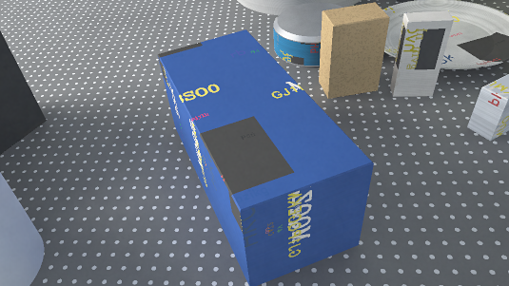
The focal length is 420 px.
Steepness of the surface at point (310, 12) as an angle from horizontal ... 0 degrees
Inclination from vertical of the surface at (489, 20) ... 68 degrees
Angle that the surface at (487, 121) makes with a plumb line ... 0 degrees
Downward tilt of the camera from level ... 41 degrees
